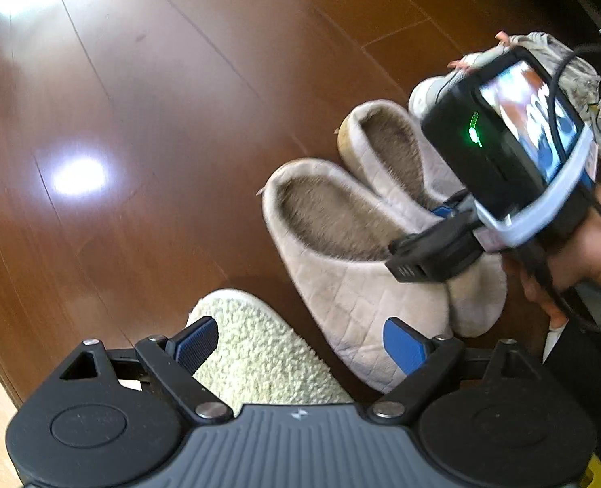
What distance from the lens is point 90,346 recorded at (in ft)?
0.270

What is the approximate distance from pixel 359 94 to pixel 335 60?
0.062m

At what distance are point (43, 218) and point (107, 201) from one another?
0.442 feet

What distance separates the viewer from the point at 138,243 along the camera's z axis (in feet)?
1.147

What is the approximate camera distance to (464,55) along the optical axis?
37.6 cm

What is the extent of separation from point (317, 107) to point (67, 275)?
0.421 metres

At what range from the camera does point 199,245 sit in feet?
1.164

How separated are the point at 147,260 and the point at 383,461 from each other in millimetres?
371

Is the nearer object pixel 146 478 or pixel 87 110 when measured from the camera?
pixel 146 478

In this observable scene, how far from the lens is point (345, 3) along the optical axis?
0.364m

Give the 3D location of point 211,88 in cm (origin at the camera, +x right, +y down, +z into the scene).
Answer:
(-11.8, -20.8, 35.3)

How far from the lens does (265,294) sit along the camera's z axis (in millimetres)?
360

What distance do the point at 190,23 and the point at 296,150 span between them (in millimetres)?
278

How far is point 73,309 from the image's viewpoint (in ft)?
1.123

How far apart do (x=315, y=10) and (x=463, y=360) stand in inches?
19.04

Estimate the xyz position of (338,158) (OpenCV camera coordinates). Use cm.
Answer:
(4.7, -10.6, 36.5)

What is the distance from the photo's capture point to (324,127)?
0.364 meters

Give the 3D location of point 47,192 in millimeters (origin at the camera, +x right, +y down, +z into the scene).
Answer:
(-388, -84, 338)

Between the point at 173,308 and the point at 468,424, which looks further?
the point at 173,308

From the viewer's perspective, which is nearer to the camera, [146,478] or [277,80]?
[146,478]

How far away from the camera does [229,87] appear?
1.163ft
